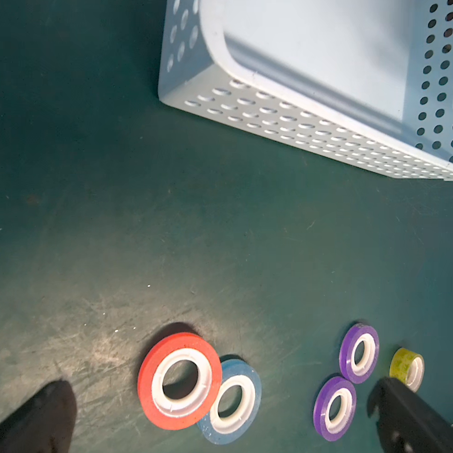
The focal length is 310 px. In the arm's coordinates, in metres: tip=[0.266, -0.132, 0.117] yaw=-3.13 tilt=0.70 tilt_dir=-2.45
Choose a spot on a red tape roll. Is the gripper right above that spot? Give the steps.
Red tape roll: at (184, 347)
Spot straight below the gripper: (130, 283)
Error right in the image ≈ 0.033 m
Error up in the image ≈ -0.042 m
Image right, in the arm's axes = (cos(yaw), sin(yaw)) = (cos(-3.13), sin(-3.13)) = (-1.000, -0.012)
Image up, in the arm's axes = (-sin(yaw), cos(yaw)) = (0.012, -1.000)
Move = error right × image right + error up × image up = 0.033 × (-1.000, -0.012) + (-0.042) × (0.012, -1.000) = (-0.034, 0.042) m
Goal = tip + move = (0.266, -0.132) + (-0.034, 0.042) = (0.232, -0.090) m
Length of the move = √((-0.034)² + 0.042²) = 0.054 m
Lined up (within 0.02 m)? 0.054 ≥ 0.02, so no
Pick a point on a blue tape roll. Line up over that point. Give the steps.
Blue tape roll: at (221, 431)
Spot straight below the gripper: (130, 283)
Error right in the image ≈ 0.062 m
Error up in the image ≈ -0.110 m
Image right, in the arm's axes = (cos(yaw), sin(yaw)) = (cos(-3.13), sin(-3.13)) = (-1.000, -0.012)
Image up, in the arm's axes = (-sin(yaw), cos(yaw)) = (0.012, -1.000)
Move = error right × image right + error up × image up = 0.062 × (-1.000, -0.012) + (-0.110) × (0.012, -1.000) = (-0.063, 0.109) m
Goal = tip + move = (0.266, -0.132) + (-0.063, 0.109) = (0.203, -0.023) m
Length of the move = √((-0.063)² + 0.109²) = 0.126 m
Lined up to begin with (within 0.02 m)? 0.126 ≥ 0.02, so no
